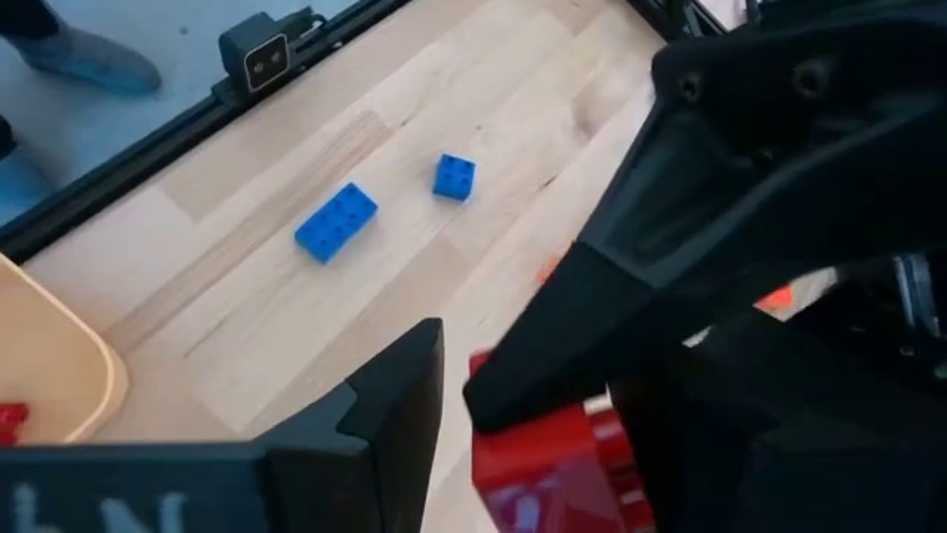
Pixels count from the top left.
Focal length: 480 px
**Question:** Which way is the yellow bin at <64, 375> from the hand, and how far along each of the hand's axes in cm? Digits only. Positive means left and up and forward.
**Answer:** [+28.5, -12.7, +17.7]

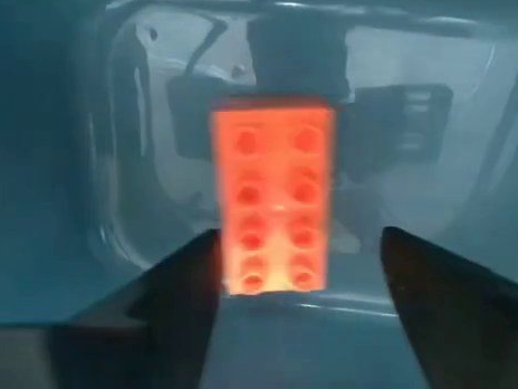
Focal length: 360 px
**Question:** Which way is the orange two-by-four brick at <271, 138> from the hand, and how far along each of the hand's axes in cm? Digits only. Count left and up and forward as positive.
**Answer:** [+0.9, +3.4, -0.3]

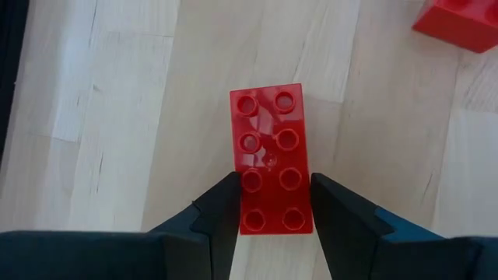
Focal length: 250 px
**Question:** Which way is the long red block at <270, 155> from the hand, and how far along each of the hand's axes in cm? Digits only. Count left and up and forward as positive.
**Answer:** [+0.3, +1.8, -0.8]

